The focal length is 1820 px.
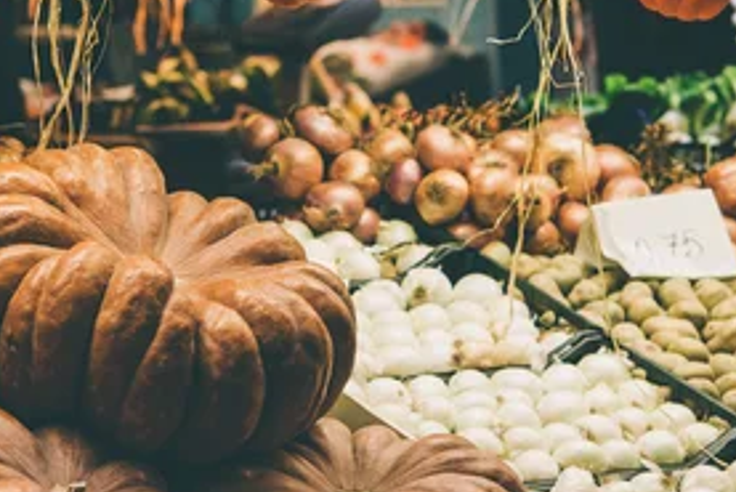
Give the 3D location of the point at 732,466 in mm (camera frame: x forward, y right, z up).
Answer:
(3801, 757, -458)

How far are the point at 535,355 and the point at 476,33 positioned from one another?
9.50 meters

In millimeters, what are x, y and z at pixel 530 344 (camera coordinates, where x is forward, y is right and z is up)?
(4162, 369, -224)

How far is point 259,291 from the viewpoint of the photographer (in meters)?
3.01

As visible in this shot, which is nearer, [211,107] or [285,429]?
[285,429]

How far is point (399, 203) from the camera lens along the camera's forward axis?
4.97m

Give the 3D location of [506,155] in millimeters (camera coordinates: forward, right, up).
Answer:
(5125, 389, 254)

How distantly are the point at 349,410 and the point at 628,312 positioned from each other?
111 centimetres

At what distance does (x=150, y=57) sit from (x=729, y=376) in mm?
7496

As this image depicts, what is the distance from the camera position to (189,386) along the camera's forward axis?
2.93 meters

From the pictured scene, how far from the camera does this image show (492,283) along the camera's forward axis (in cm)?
448

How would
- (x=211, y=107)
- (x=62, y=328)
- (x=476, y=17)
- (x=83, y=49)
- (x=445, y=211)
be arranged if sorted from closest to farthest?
1. (x=62, y=328)
2. (x=83, y=49)
3. (x=445, y=211)
4. (x=211, y=107)
5. (x=476, y=17)

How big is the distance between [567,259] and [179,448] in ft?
6.49

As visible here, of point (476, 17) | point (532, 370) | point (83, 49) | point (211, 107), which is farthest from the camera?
point (476, 17)

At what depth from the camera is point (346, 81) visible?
918 cm

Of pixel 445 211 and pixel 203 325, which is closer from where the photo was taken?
pixel 203 325

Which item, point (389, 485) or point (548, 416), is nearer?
point (389, 485)

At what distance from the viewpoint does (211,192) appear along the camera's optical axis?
17.7 ft

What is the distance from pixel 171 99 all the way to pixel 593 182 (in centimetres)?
285

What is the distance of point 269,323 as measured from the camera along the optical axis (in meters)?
2.97

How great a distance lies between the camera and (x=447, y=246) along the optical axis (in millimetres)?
4645

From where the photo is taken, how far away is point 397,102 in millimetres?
5739

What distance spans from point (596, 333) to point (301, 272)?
4.32 feet
